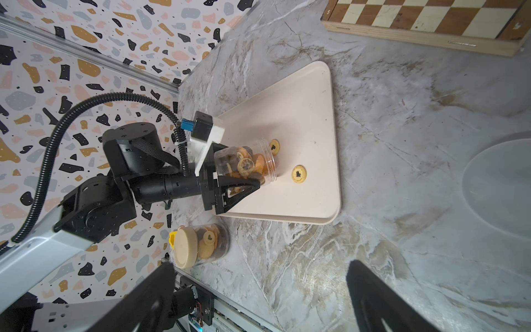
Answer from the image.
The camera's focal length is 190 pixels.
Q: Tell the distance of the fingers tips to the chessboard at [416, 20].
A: About 30.7 cm.
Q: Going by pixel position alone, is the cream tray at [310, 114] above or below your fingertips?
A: Above.
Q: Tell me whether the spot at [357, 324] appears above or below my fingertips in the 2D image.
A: Below.
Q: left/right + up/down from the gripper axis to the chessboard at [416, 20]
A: 18.2 cm right / 13.3 cm up.
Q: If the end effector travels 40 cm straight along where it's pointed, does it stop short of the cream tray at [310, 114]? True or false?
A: False.
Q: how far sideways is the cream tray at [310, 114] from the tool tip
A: 8.7 cm right.
